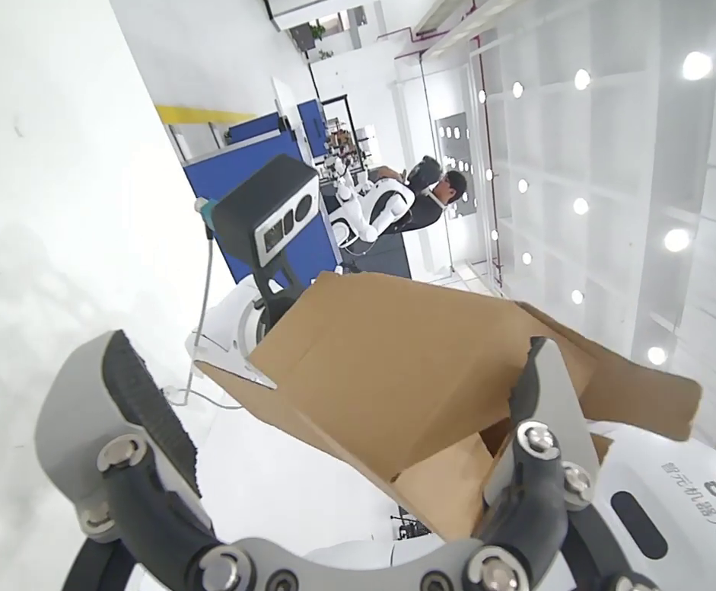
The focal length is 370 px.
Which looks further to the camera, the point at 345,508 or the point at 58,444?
the point at 345,508

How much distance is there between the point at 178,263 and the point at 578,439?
0.537 m

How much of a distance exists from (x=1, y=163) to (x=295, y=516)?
2.688 m

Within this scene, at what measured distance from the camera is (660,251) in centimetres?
436.9

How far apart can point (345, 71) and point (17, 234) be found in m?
7.435

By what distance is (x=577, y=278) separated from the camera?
5.621 m

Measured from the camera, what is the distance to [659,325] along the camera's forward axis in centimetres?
476.2

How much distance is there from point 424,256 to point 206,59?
15.897ft

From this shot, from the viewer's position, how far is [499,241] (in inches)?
281.87

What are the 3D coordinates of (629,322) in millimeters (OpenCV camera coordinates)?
(3700, 354, 4824)

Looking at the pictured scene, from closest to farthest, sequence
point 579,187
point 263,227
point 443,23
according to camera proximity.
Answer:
point 263,227 → point 579,187 → point 443,23

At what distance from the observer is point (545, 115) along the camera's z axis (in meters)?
5.451

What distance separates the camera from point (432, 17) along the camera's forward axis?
6549mm

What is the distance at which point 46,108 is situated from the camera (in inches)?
13.91

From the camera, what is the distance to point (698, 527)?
28.3cm

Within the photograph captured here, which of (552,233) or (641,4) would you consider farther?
(552,233)

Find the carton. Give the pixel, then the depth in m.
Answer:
(402, 372), 0.142 m

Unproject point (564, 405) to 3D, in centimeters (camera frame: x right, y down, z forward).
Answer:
(5.5, 2.9, 9.3)
